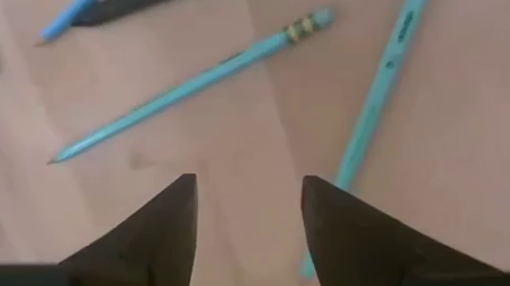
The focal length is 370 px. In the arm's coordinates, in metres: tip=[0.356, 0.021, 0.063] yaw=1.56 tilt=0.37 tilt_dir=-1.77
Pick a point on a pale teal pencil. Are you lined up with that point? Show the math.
Pale teal pencil: at (319, 19)
Going straight down, the gripper lands at: (290, 137)
Error right in the image ≈ 0.009 m
Error up in the image ≈ 0.054 m
Image right, in the arm's axes = (cos(yaw), sin(yaw)) = (cos(1.56), sin(1.56)) = (0.011, 1.000)
Image up, in the arm's axes = (-sin(yaw), cos(yaw)) = (-1.000, 0.011)
Move = error right × image right + error up × image up = 0.009 × (0.011, 1.000) + 0.054 × (-1.000, 0.011) = (-0.054, 0.010) m
Target = tip + move = (0.356, 0.021) + (-0.054, 0.010) = (0.302, 0.031) m
Distance to move = √((-0.054)² + 0.010²) = 0.055 m
Lined up (within 0.02 m)? 0.055 ≥ 0.02, so no
